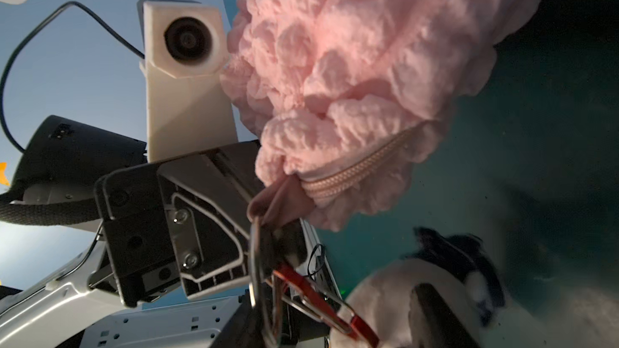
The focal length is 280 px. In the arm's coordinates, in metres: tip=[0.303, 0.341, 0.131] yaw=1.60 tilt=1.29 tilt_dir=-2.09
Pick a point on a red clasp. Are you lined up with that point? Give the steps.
Red clasp: at (319, 298)
Going straight down, the gripper lands at: (582, 271)
Gap right in the image ≈ -0.018 m
Gap up in the image ≈ -0.003 m
Image right, in the arm's axes = (cos(yaw), sin(yaw)) = (cos(1.60), sin(1.60)) = (-0.029, 1.000)
Image up, in the arm's axes = (-sin(yaw), cos(yaw)) = (-1.000, -0.029)
Move = gap right × image right + gap up × image up = -0.018 × (-0.029, 1.000) + (-0.003) × (-1.000, -0.029) = (0.004, -0.018) m
New position = tip + move = (0.303, 0.341) + (0.004, -0.018) = (0.307, 0.323) m
Distance to move = √(0.004² + (-0.018)²) = 0.018 m
Lined up (within 0.02 m)? 0.018 < 0.02, so yes
